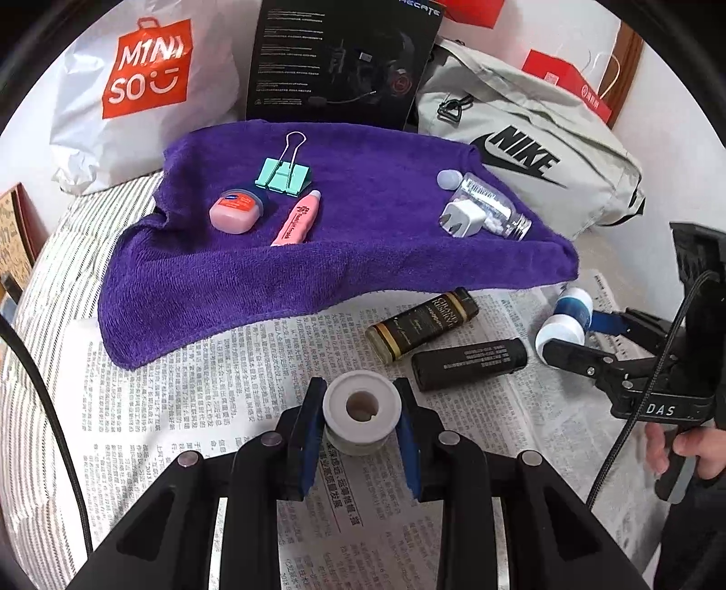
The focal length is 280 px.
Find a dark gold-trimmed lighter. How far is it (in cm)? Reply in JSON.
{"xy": [422, 324], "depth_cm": 15.2}
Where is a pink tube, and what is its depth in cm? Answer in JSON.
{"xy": [297, 219], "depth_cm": 17.3}
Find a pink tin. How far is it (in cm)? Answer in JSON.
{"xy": [236, 211], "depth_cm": 15.9}
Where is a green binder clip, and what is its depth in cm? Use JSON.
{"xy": [283, 175], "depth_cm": 20.2}
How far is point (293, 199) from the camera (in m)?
0.205
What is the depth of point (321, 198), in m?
0.212
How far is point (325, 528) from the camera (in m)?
0.091
